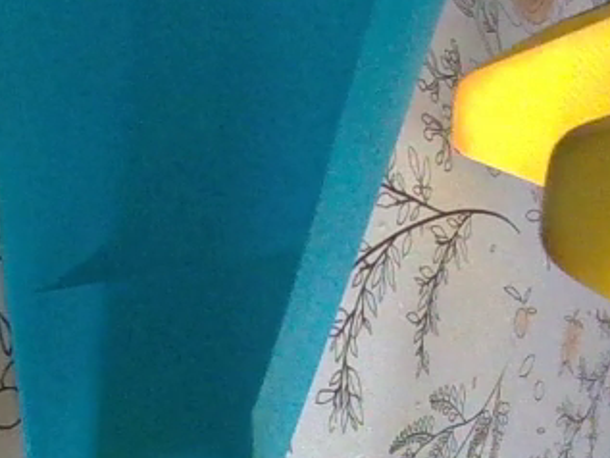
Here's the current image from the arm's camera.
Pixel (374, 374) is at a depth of 146 millimeters.
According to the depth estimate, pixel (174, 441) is 92 millimeters from the camera.
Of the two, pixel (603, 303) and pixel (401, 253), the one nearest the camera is pixel (401, 253).
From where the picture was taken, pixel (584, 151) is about 80 millimeters away.
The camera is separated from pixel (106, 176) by 88 millimeters.
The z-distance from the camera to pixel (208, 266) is 93 millimeters.
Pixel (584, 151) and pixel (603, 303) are 197 millimeters apart.
